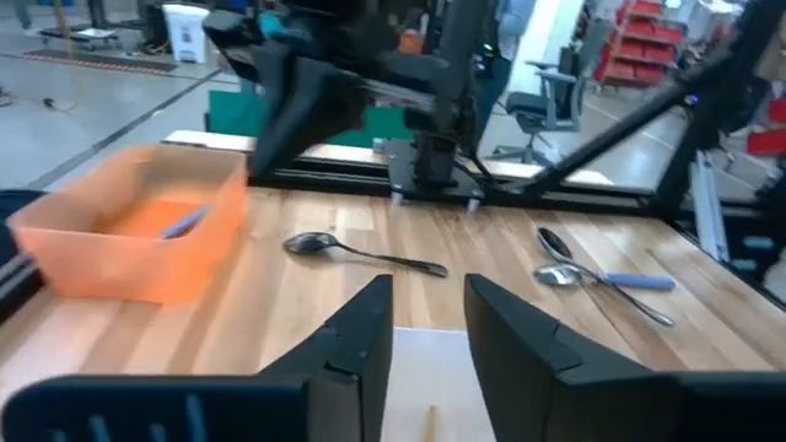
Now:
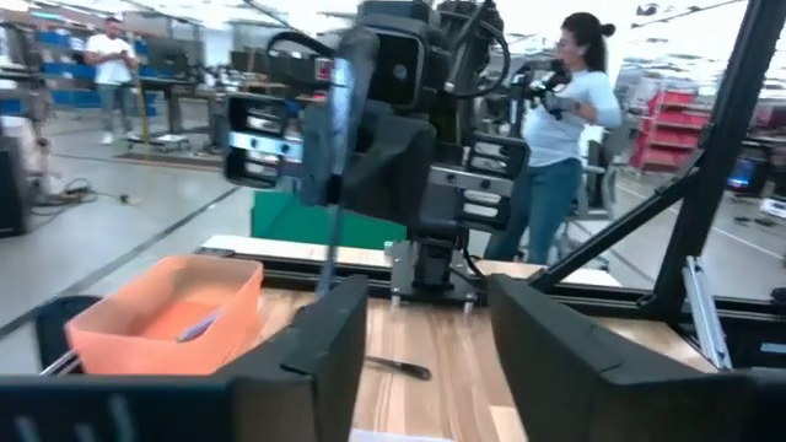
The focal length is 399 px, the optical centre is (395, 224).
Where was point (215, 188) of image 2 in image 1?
[159, 93]
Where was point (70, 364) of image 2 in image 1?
[24, 269]
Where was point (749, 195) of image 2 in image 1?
hidden
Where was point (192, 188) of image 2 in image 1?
[131, 92]
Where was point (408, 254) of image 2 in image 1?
[403, 151]
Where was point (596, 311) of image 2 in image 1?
[600, 209]
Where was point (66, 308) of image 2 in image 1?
[2, 205]
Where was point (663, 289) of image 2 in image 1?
[667, 186]
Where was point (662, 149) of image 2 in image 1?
[625, 62]
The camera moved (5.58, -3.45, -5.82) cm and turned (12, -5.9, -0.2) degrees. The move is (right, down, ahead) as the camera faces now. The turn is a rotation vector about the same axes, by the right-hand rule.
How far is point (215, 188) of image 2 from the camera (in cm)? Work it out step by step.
In image 1: (159, 93)
Lens distortion: small
With the camera's turn undone = (159, 93) rotated by (-12, 5.9, 0.2) degrees = (220, 184)
Parallax in x = 220 − 215 = 5 px, too small to triangulate
Depth by eye ≈ 421.4 cm
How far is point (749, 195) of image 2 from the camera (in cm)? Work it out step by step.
In image 1: hidden, so can't triangulate
Depth by eye ≈ 452.5 cm
